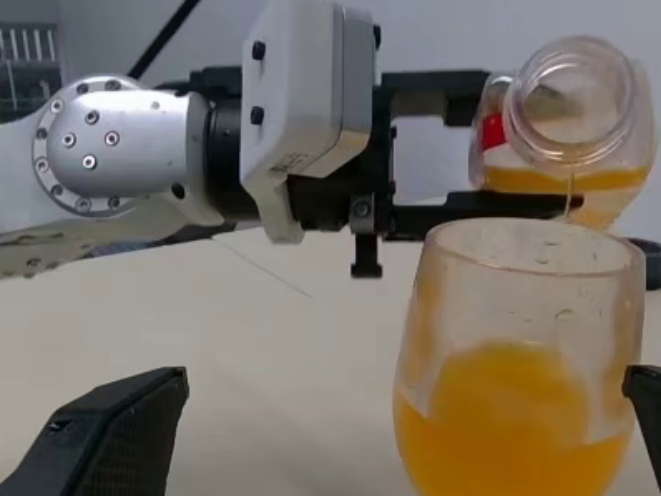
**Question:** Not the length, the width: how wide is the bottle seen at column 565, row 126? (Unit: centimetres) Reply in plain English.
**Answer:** The bottle seen at column 565, row 126 has a width of 5.8 centimetres.

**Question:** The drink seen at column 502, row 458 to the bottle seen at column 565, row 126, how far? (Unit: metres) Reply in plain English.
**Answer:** The bottle seen at column 565, row 126 lies at a distance from the drink seen at column 502, row 458 of about 0.106 metres.

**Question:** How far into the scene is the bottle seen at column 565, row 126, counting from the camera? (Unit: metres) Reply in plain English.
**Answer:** The range from the camera to the bottle seen at column 565, row 126 is 0.204 metres.

